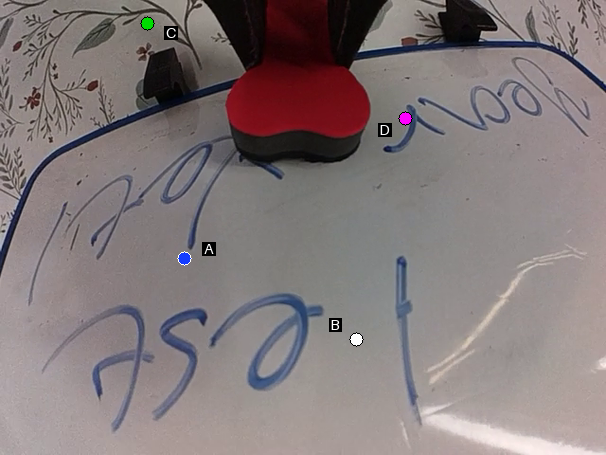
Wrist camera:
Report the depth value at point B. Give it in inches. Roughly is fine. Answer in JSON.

{"estimate_in": 3}

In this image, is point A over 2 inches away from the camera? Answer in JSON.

{"estimate": true}

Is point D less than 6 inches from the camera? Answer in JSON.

{"estimate": true}

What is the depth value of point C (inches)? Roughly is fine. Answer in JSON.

{"estimate_in": 5}

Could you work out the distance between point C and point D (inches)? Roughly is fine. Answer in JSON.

{"estimate_in": 6}

